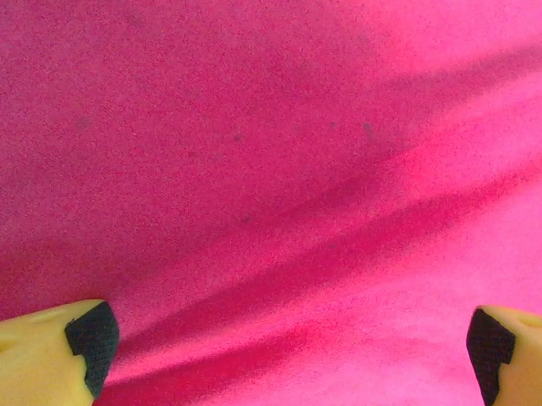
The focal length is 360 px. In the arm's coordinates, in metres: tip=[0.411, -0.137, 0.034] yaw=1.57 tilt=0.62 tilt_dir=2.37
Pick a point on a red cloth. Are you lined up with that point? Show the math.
Red cloth: pixel (295, 166)
Going straight down, the gripper lands at: (263, 301)
Offset right in the picture ≈ 0.008 m
Offset up in the picture ≈ 0.041 m
Picture right, in the arm's axes = (cos(yaw), sin(yaw)) = (cos(1.57), sin(1.57)) = (0.001, 1.000)
Picture up, in the arm's axes = (-sin(yaw), cos(yaw)) = (-1.000, 0.001)
Move = offset right * picture right + offset up * picture up = 0.008 * (0.001, 1.000) + 0.041 * (-1.000, 0.001) = (-0.041, 0.008) m
New position = tip + move = (0.411, -0.137) + (-0.041, 0.008) = (0.370, -0.129) m
Distance to move = sqrt((-0.041)^2 + 0.008^2) = 0.042 m
Lined up (within 0.02 m)? 0.042 >= 0.02, so no
